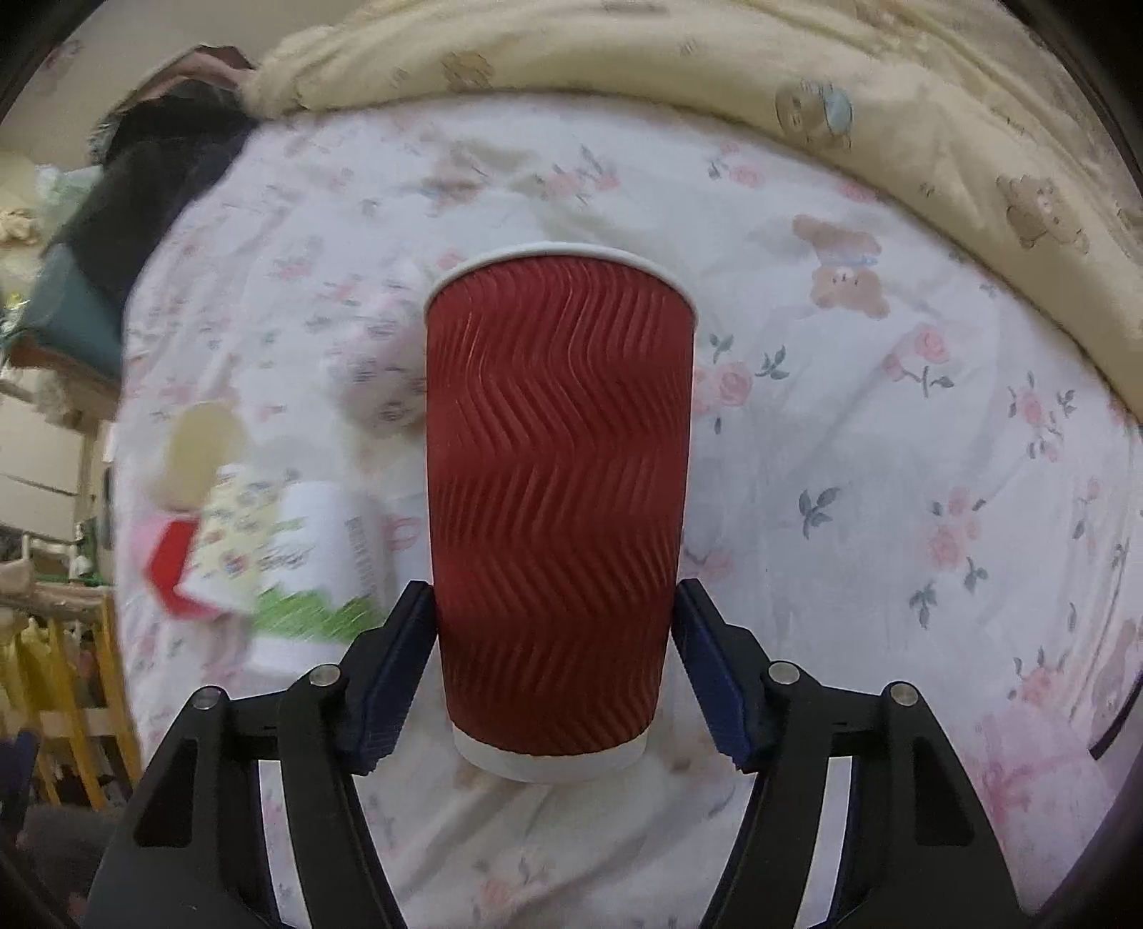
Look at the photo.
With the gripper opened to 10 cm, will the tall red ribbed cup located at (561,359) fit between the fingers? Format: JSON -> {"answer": true}
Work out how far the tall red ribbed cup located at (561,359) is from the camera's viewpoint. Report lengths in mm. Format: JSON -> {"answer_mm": 92}
